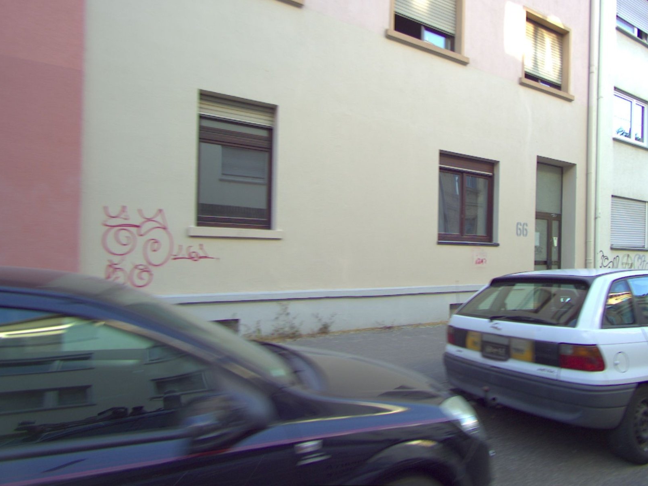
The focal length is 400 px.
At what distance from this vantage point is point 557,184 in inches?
377

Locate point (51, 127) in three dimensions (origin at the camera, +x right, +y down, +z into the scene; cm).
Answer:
(-303, -124, 469)

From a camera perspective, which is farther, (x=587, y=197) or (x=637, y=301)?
(x=587, y=197)

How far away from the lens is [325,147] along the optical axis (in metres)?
6.34

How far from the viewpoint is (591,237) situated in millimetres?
9558

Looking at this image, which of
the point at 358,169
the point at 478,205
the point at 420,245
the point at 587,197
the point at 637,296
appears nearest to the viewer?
the point at 637,296

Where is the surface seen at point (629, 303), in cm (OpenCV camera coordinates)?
(278, 53, 343)

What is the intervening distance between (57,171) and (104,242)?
89cm

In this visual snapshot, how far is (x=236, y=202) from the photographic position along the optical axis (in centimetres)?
1045

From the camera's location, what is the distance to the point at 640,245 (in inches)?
430

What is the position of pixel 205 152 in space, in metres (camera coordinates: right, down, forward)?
(-3.15, -2.32, 10.92)

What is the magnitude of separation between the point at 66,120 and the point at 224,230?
2.12 m

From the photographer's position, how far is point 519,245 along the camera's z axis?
839 cm

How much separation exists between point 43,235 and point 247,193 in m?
5.88

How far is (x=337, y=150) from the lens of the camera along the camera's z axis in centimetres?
639

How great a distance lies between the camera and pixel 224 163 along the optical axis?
405 inches

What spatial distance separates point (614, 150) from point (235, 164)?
32.9 feet

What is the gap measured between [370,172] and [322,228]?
1.27 meters

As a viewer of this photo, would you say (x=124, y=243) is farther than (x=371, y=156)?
No

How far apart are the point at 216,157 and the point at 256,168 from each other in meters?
1.84

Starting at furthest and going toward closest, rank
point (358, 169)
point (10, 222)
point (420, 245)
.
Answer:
point (420, 245) > point (358, 169) > point (10, 222)

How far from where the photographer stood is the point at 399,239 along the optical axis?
22.7ft

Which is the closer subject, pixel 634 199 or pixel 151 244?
pixel 151 244
